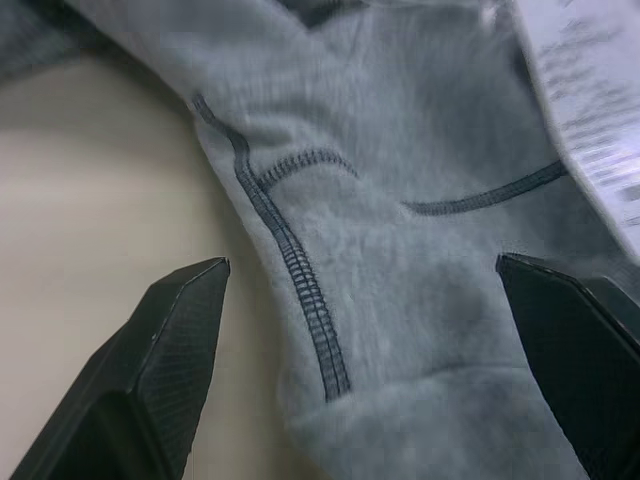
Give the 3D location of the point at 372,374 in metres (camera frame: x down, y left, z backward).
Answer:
(0.028, -0.011, -0.084)

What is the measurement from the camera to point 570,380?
2.90 inches

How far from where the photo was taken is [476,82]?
15.5 cm

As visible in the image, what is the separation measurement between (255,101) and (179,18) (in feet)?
0.119

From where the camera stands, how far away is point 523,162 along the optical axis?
146mm

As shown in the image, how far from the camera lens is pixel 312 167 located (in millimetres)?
113

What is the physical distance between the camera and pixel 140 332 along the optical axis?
65 millimetres

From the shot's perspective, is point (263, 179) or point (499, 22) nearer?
point (263, 179)

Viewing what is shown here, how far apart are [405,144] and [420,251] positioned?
50mm

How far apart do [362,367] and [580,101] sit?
0.415ft

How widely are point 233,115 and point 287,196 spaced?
0.034m

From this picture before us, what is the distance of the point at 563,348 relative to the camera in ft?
0.248

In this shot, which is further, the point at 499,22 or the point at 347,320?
the point at 499,22

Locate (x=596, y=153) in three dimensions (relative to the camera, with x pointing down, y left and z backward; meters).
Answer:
(-0.030, -0.094, -0.132)

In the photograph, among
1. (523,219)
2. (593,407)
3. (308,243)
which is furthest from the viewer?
(523,219)

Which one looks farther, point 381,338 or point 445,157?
point 445,157

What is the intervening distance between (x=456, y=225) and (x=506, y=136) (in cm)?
4.9

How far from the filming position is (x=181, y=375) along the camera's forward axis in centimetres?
7.0

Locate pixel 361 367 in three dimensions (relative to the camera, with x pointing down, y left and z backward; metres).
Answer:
(0.027, -0.009, -0.084)

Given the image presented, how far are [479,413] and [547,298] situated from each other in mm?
30

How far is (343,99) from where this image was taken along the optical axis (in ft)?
0.436

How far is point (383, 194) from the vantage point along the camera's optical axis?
0.409ft

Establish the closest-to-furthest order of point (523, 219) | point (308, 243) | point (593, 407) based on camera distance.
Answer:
point (593, 407) < point (308, 243) < point (523, 219)
